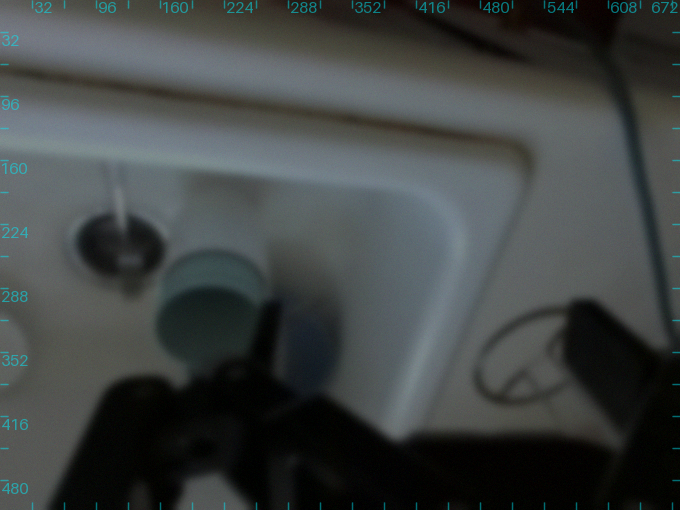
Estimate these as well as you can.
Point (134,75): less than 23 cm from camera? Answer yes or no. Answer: no
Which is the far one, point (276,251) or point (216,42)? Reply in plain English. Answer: That would be point (276,251).
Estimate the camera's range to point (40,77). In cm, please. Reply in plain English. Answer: Looks like 29.3 cm.
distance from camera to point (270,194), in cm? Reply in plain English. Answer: Roughly 54.7 cm from the viewpoint.
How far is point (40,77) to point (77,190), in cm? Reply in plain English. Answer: About 25.2 cm apart.
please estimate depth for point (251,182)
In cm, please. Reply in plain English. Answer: The depth is 53.6 cm.
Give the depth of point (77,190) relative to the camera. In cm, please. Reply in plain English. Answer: I'd estimate 52.3 cm.
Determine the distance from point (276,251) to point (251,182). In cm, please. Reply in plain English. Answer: Looks like 8.7 cm.
